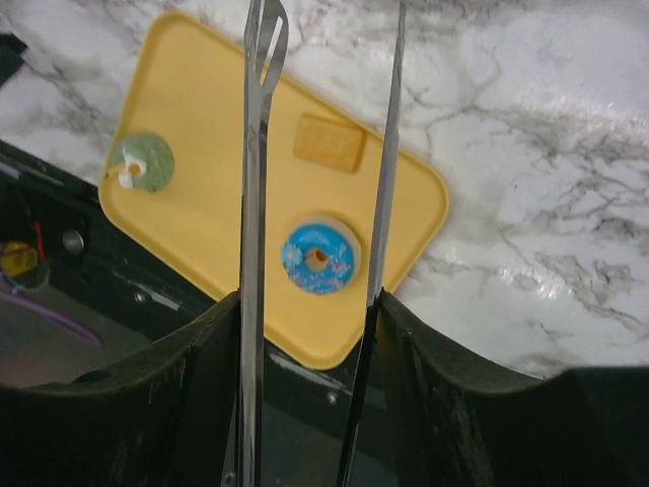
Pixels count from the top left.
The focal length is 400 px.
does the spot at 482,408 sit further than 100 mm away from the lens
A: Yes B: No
B
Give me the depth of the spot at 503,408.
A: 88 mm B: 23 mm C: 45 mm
C
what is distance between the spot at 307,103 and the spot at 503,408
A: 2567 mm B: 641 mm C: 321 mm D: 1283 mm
C
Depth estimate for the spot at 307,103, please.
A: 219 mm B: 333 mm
B
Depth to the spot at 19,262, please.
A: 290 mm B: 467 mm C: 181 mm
B
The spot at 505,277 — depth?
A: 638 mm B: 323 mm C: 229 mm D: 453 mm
B
